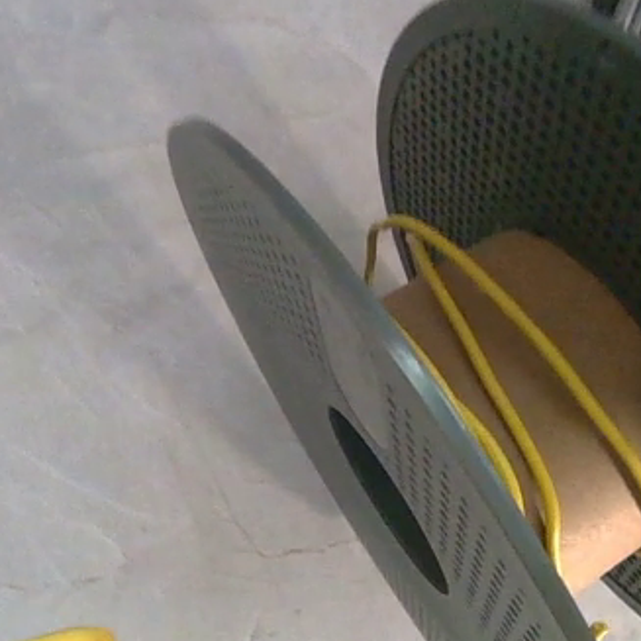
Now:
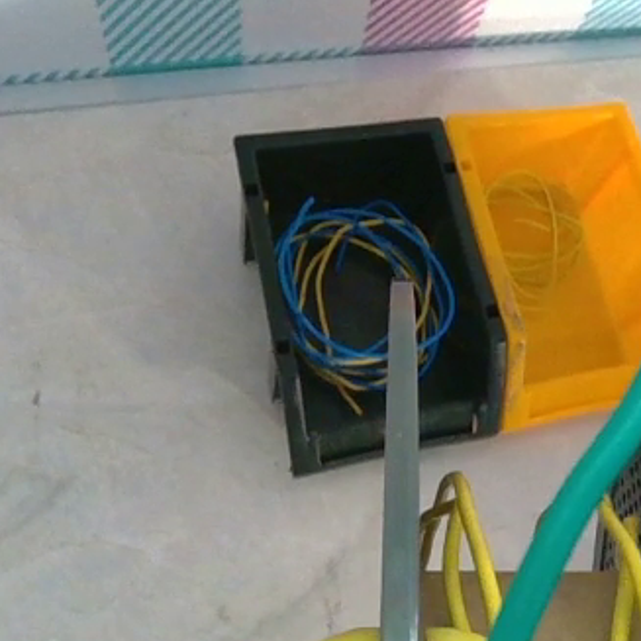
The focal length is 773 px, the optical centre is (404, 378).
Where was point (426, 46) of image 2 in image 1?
out of view
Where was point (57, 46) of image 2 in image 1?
out of view
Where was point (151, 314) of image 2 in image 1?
out of view
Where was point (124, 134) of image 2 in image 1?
out of view
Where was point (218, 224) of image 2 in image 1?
out of view
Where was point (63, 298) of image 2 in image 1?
out of view
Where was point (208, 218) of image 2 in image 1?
out of view
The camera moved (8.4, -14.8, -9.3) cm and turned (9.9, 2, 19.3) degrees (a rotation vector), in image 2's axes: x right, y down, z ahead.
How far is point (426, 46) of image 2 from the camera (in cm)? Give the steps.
In image 1: out of view, so can't triangulate
Depth by eye: about 57.5 cm
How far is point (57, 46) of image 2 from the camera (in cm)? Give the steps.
In image 1: out of view, so can't triangulate
Depth by eye: about 48.6 cm
